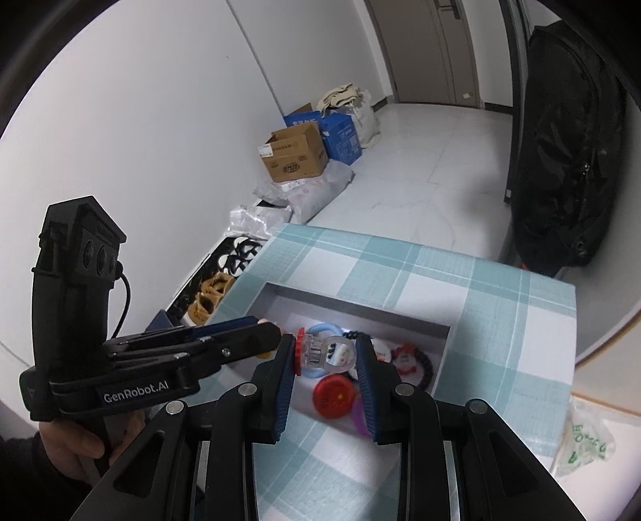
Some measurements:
(1) What's the camera depth reading for the spot at (249, 329)?
Solution: 140 millimetres
(2) Which sits closer to the camera, the spot at (404, 340) or the spot at (436, 201), in this frame?
Solution: the spot at (404, 340)
(3) How far does the camera sit from the spot at (331, 475)?
Solution: 167 millimetres
(4) Is the distance from the camera to the spot at (179, 382) greater than the distance to the spot at (203, 125)? (yes/no)
Solution: no
(5) How far off is the spot at (517, 280) from whoever took this picture?
Solution: 218 millimetres
